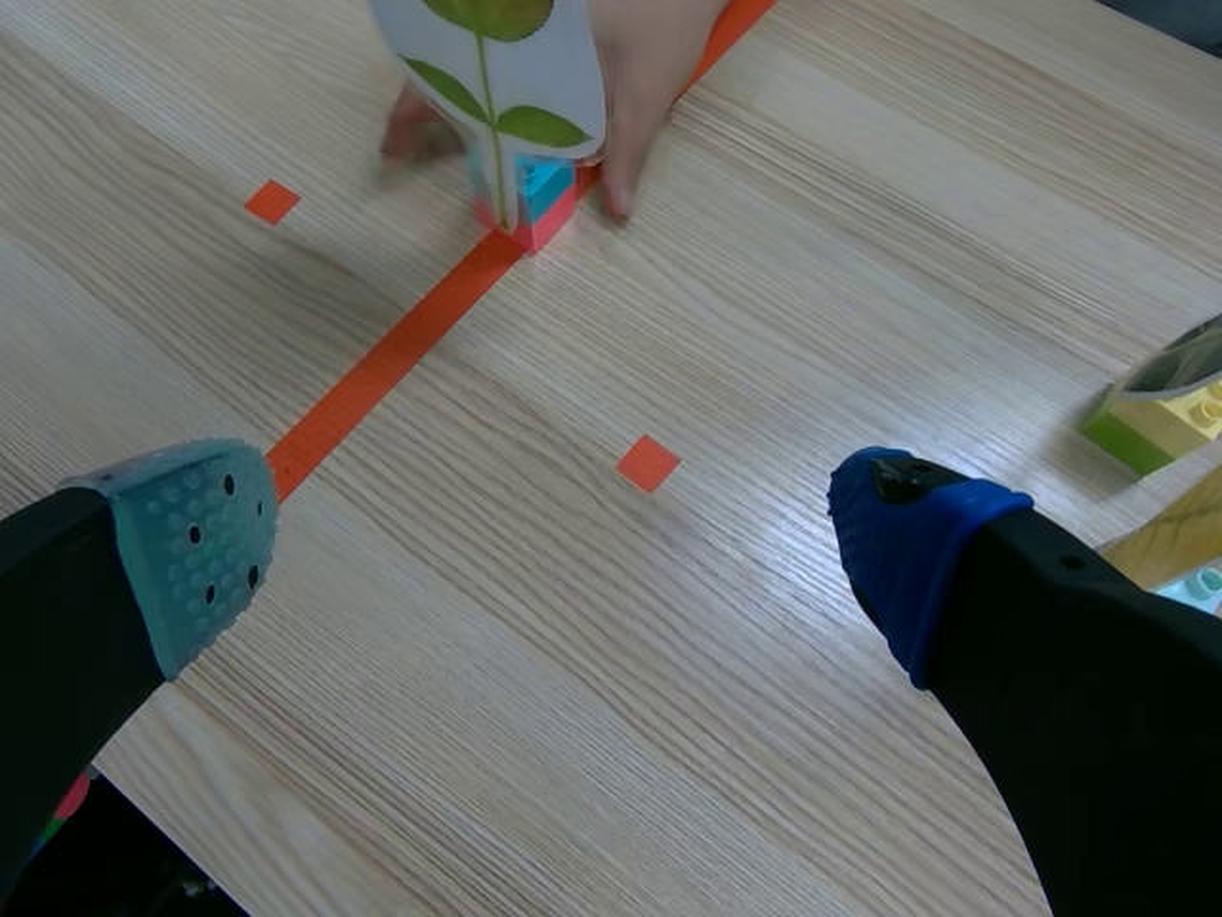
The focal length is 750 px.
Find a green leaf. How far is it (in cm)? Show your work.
Position in the image: (524, 123)
Edge pixels: (501, 113), (582, 141)
Size in the image = sqrt((582 - 501)^2 + (141 - 113)^2) = 86 px
Real size: about 3.1 cm
Depth = focal length * real size / size in the image = 750 * 3.1 / 86 = 27.0 cm
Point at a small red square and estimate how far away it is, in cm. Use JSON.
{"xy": [646, 467], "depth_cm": 31.9}
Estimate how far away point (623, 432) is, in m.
0.324
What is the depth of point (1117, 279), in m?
0.376
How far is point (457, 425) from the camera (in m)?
0.319
